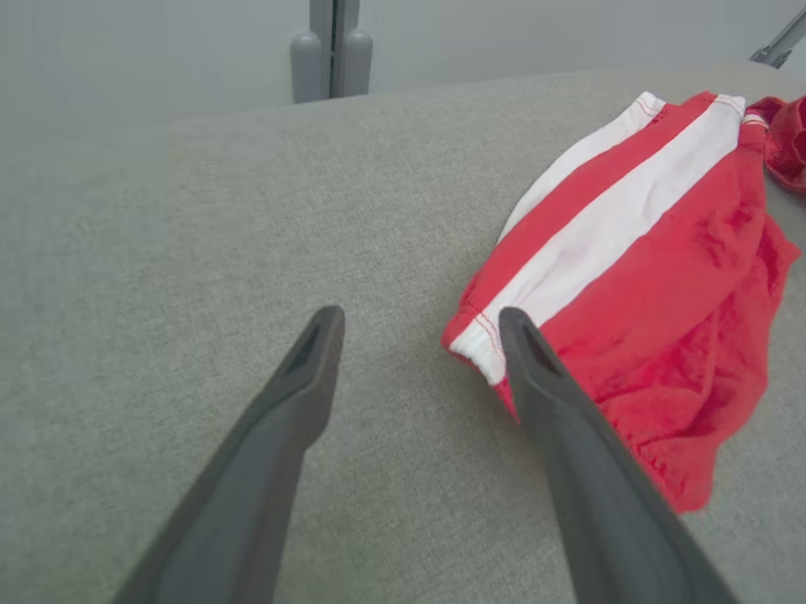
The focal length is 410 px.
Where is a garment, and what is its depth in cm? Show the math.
Location: (643, 257)
Edges: (524, 195), (767, 338)
Apparent span = √((767 − 524)² + (338 − 195)²) = 282 px
True span ≈ 16.2 cm
Depth = focal length × true span / apparent span = 410 × 16.2 / 282 = 23.6 cm
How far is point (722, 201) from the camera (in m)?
0.263
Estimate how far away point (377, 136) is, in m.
0.280
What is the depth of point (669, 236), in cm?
23.9
